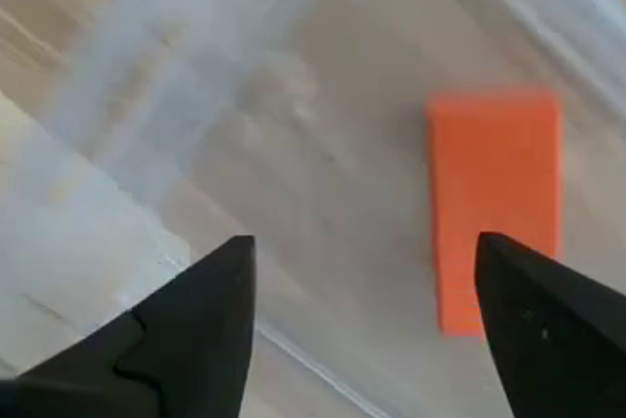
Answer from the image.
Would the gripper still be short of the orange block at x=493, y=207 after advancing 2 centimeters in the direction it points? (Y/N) Y.
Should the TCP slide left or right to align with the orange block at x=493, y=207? Right.
